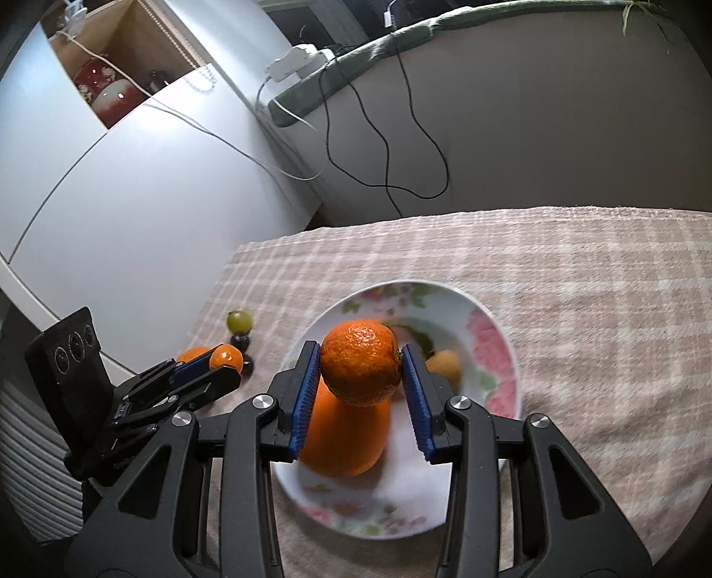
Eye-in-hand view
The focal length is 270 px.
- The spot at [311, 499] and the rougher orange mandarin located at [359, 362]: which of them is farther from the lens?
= spot at [311, 499]
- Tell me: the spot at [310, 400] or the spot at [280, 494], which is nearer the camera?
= spot at [310, 400]
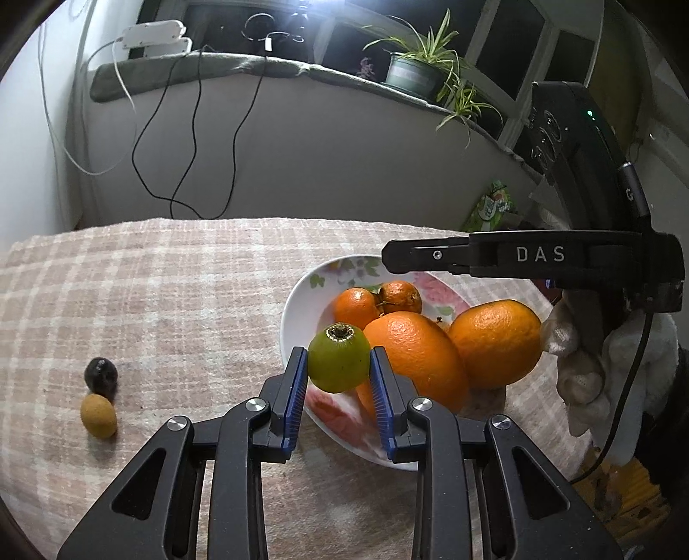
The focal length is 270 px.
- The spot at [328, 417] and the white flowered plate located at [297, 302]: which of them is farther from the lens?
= white flowered plate located at [297, 302]
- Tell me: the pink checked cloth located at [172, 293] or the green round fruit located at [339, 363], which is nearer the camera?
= green round fruit
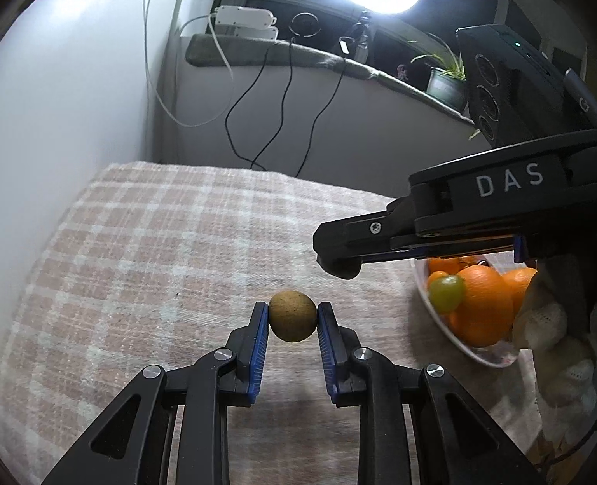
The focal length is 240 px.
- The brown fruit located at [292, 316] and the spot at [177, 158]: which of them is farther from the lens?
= spot at [177, 158]
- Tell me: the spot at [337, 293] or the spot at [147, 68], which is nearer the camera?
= spot at [337, 293]
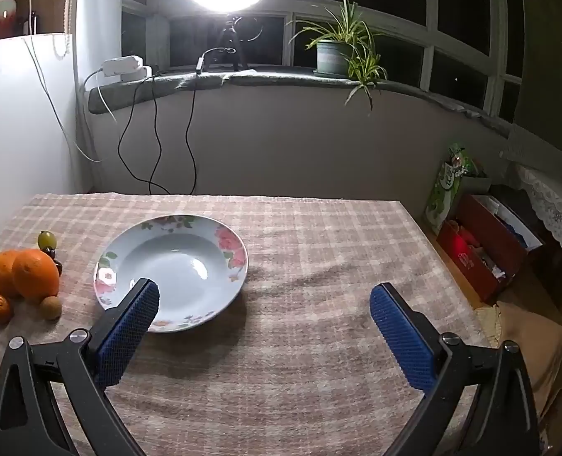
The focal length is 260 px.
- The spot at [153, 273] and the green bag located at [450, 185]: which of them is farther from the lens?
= green bag located at [450, 185]
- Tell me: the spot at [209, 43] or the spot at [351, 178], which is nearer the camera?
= spot at [351, 178]
